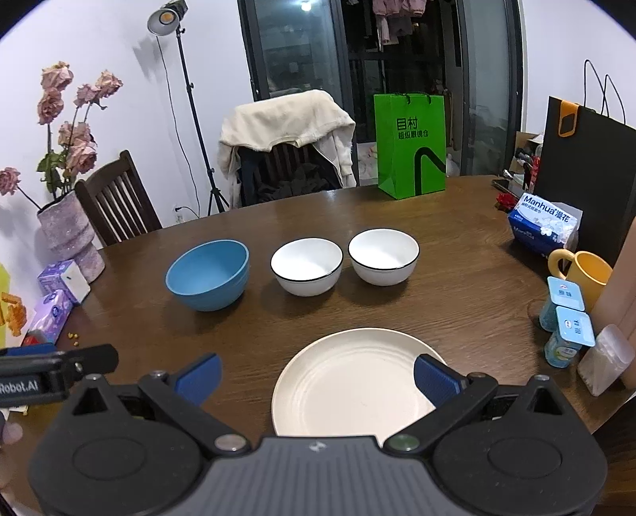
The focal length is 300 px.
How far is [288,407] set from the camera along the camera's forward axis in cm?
31.5

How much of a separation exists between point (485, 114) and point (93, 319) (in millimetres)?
2993

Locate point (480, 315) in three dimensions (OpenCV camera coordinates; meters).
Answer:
(0.254, 0.045, 0.412)

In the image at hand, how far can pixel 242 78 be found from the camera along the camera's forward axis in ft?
5.09

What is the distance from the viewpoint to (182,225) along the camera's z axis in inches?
31.00

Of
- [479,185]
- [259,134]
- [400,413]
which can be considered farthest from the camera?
[259,134]

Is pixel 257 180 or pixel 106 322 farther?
pixel 257 180

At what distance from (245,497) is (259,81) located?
7.118 feet

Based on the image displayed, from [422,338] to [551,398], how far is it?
13.56 inches

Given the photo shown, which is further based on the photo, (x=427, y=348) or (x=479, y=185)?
(x=479, y=185)

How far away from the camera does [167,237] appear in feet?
2.44

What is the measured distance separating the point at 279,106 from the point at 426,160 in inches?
35.68

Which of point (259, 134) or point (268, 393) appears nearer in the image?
point (268, 393)

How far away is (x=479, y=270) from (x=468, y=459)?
52.4cm

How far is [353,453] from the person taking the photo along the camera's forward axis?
0.173 ft

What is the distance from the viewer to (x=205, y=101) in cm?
149.8

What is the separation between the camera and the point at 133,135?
1120 mm

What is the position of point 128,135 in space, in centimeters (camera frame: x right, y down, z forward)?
(-91.4, -72.7, 106.8)

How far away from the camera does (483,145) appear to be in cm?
224.2

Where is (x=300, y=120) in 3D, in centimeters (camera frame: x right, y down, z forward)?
(-8.9, -81.7, 128.8)

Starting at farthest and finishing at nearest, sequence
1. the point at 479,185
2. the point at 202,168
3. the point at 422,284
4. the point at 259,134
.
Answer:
1. the point at 202,168
2. the point at 259,134
3. the point at 479,185
4. the point at 422,284

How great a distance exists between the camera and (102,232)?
2.743 feet

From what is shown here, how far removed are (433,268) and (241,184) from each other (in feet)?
3.94
